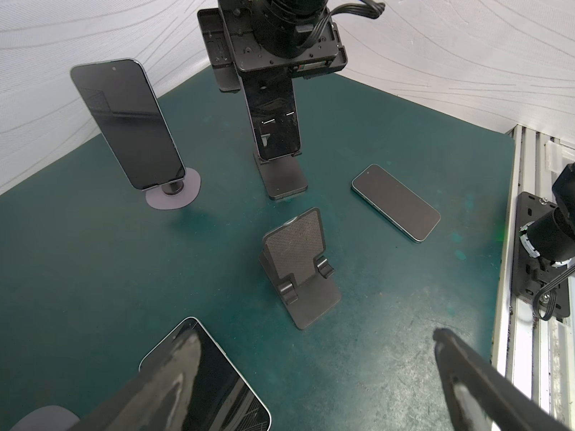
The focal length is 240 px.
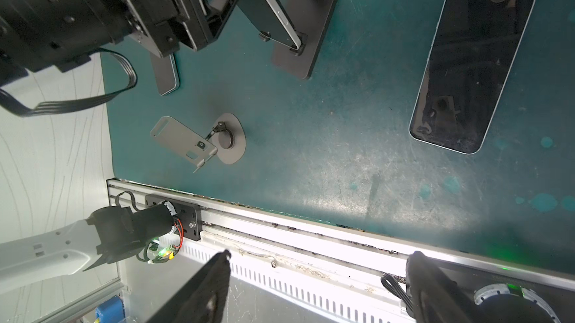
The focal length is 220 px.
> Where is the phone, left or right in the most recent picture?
Right.
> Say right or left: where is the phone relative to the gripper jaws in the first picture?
Right.
